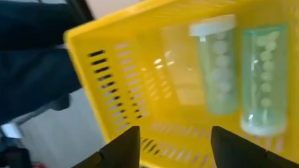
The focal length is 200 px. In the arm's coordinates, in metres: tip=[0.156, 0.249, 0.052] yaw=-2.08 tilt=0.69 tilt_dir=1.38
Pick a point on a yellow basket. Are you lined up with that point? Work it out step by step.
Yellow basket: pixel (119, 66)
Where the gripper would land if lowered vertically: (217, 99)
Offset right in the image ≈ -0.089 m
Offset up in the image ≈ 0.008 m
Image right, in the arm's axes = (cos(yaw), sin(yaw)) = (cos(-2.08), sin(-2.08)) = (-0.487, -0.873)
Image up, in the arm's axes = (-sin(yaw), cos(yaw)) = (0.873, -0.487)
Move = offset right × image right + offset up × image up = -0.089 × (-0.487, -0.873) + 0.008 × (0.873, -0.487) = (0.050, 0.074) m
Target = tip + move = (0.156, 0.249) + (0.050, 0.074) = (0.206, 0.323) m
Distance to move = √(0.050² + 0.074²) = 0.089 m
Lined up (within 0.02 m)? 0.089 ≥ 0.02, so no
